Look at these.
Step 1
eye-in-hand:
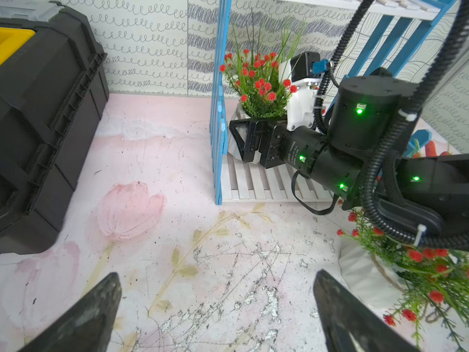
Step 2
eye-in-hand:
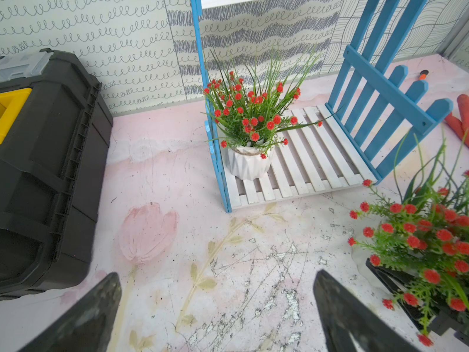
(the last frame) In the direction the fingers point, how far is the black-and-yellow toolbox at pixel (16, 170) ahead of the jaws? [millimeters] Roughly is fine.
about 155 mm
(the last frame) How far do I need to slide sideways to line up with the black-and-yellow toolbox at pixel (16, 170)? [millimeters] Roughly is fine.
248 mm left
